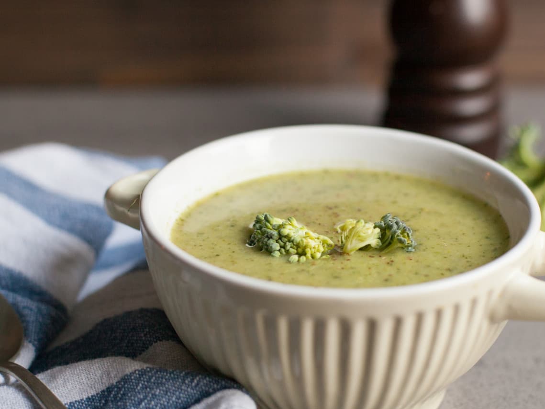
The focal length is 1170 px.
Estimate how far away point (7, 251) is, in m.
0.454
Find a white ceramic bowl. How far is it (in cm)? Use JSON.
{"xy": [348, 328], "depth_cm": 34.3}
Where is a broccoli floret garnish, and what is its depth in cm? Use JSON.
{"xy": [288, 239], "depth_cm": 38.3}
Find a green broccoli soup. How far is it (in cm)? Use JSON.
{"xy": [342, 229], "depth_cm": 40.4}
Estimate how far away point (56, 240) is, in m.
0.471
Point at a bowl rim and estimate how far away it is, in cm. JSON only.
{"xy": [351, 292], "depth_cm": 33.8}
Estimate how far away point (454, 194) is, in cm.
44.6
